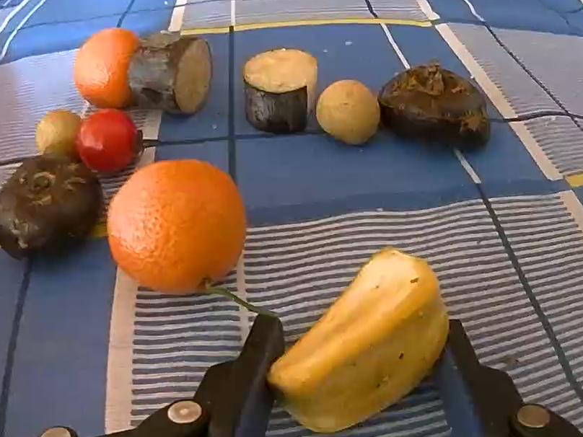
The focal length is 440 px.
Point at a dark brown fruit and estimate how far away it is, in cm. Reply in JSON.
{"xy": [45, 205], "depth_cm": 11.5}
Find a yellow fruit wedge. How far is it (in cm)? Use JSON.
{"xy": [366, 353], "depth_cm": 9.2}
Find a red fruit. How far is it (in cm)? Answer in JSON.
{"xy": [110, 140], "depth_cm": 14.7}
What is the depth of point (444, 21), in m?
0.276
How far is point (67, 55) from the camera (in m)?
0.218
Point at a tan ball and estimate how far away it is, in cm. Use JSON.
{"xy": [349, 112], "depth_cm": 16.9}
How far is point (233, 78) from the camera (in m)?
0.211
